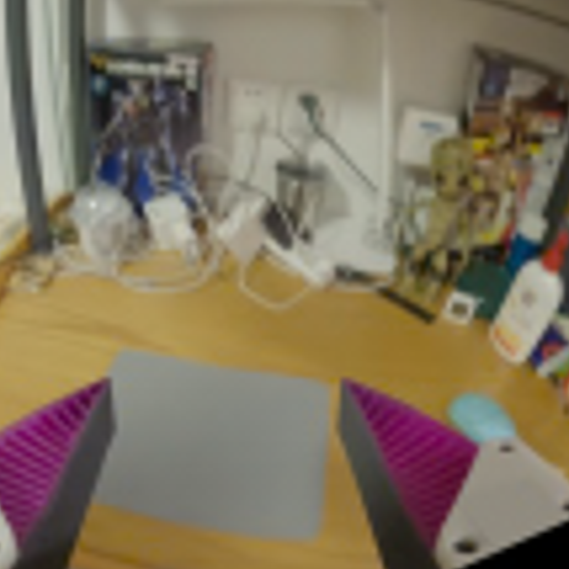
How far is pixel 162,561 from where the picture was taken in cm? No need to be exact.
=> 37
How far away from the viewer does pixel 156,220 sit in cm? No need to be exact.
=> 71
What's the depth of pixel 491,390 in this frame in cm? No need to be exact.
=> 58
depth from camera for pixel 178,289
I need it in cm. No need to be exact.
=> 67
distance camera pixel 130,539
I need it in cm. No need to be exact.
=> 38
Between pixel 130,539 and pixel 162,561, what's the distance in cm? No need to be exact.
=> 4
